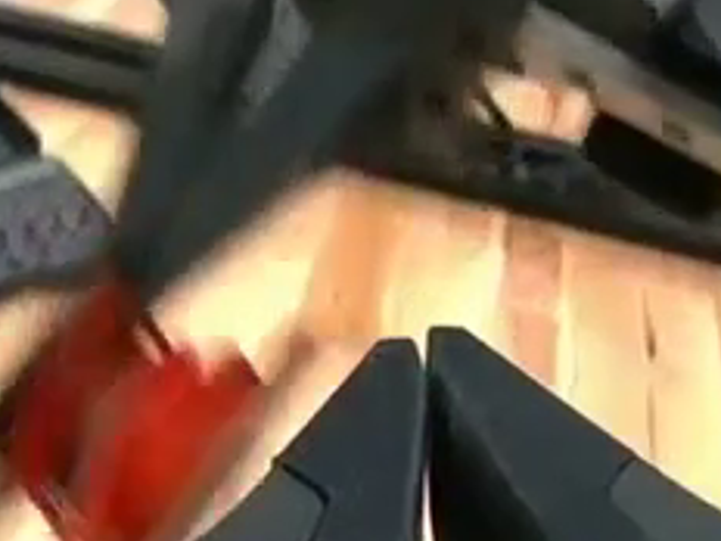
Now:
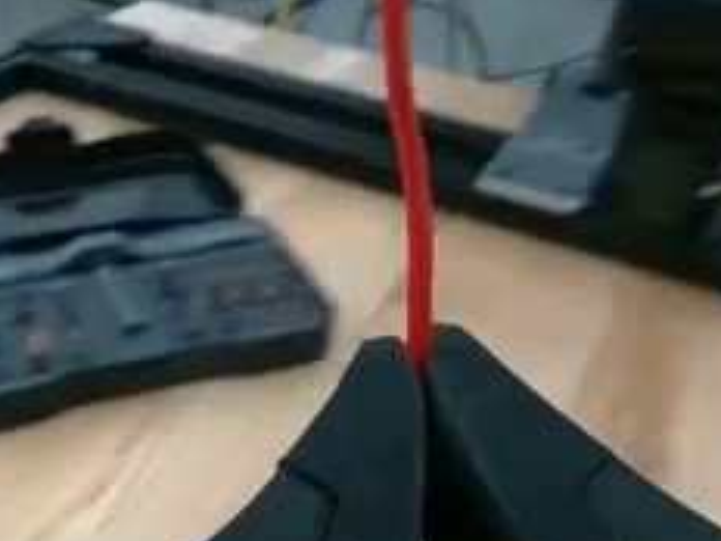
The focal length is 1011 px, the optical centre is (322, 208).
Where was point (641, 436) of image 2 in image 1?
[358, 311]
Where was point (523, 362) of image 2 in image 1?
[272, 257]
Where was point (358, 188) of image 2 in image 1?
[132, 117]
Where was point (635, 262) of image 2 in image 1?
[355, 169]
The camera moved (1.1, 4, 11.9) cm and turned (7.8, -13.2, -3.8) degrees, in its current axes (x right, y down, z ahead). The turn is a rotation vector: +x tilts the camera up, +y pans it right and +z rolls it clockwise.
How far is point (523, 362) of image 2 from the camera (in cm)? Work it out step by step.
Same point in image 1: (272, 257)
Lens distortion: small
With the camera's turn undone = (272, 257) rotated by (-7.8, 13.2, 3.8) degrees = (500, 403)
Parallax in y = 403 - 362 = 41 px
Pixels from centre = 403 - 208 = 195 px
Depth = (focal length · move down - pixels from centre · move ahead) / parallax = (1011 · 4 - 195 · 11.9) / 41 = (4044 - 2320.5) / 41 = 1723.5 / 41 = 42.0 cm
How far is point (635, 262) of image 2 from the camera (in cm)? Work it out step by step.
Same point in image 1: (355, 169)
Lens distortion: small
With the camera's turn undone = (355, 169) rotated by (-7.8, 13.2, 3.8) degrees = (593, 319)
Parallax in y = 319 - 262 = 57 px
Pixels from centre = 319 - 208 = 111 px
Depth = (focal length · move down - pixels from centre · move ahead) / parallax = (1011 · 4 - 111 · 11.9) / 57 = (4044 - 1320.9) / 57 = 2723.1 / 57 = 47.8 cm
